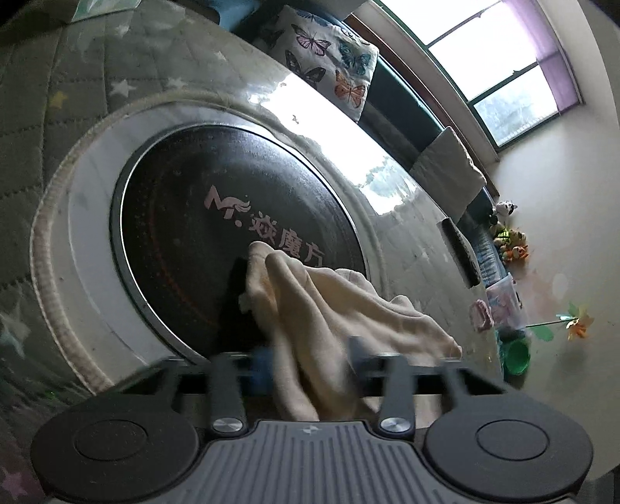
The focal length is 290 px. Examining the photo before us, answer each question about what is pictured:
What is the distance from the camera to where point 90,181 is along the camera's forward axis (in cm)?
13.8

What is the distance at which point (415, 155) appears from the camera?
1.812 m

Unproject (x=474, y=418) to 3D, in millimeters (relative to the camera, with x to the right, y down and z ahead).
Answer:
(41, 37, 58)

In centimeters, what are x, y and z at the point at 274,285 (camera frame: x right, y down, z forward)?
(-2.2, 0.8, 16.6)

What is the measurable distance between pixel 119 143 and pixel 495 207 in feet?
8.970

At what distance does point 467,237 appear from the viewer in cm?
217.8

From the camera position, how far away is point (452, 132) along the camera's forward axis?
1.626 metres

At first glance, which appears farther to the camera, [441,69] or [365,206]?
[441,69]

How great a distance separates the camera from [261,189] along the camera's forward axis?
244 millimetres

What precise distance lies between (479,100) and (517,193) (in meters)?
0.983

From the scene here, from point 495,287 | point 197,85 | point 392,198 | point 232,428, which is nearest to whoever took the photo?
point 232,428

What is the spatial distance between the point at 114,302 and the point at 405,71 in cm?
238.7

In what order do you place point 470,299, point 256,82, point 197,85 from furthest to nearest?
point 470,299 → point 256,82 → point 197,85

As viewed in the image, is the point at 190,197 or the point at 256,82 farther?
the point at 256,82

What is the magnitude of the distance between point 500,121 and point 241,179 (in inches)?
126.82

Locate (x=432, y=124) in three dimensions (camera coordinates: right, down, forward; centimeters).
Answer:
(81.1, -100.2, 164.8)

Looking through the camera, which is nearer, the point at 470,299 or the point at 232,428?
the point at 232,428

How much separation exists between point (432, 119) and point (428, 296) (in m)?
1.754

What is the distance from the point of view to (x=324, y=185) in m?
0.315

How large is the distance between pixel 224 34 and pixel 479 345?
2.317 feet

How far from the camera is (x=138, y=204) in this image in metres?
0.160

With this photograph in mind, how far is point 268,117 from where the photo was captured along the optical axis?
0.976 feet

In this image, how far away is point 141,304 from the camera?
0.140m
